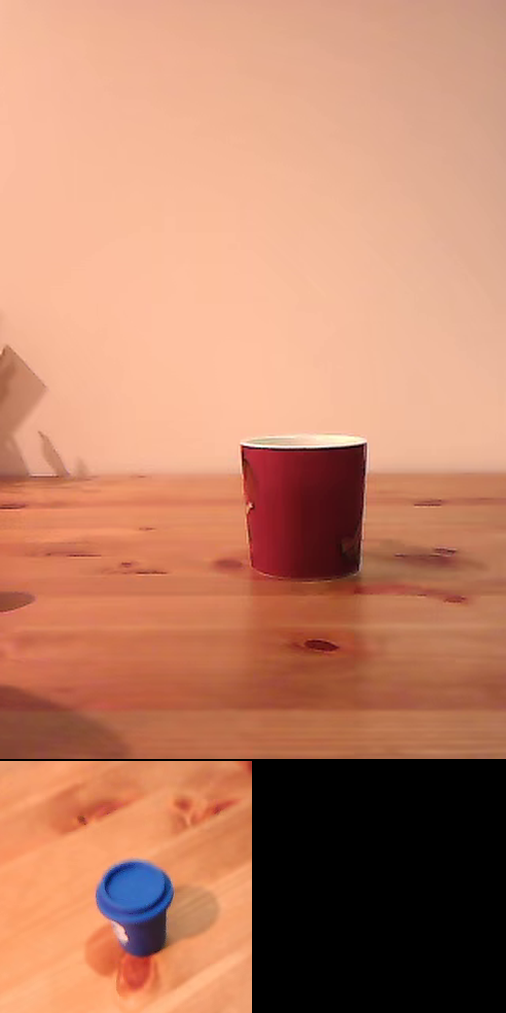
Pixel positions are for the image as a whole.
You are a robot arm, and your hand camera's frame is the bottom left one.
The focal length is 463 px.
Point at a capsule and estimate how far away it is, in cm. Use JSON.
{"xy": [136, 904], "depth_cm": 21.3}
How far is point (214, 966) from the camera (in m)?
0.238
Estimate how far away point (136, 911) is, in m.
0.212
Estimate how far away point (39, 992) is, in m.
0.240
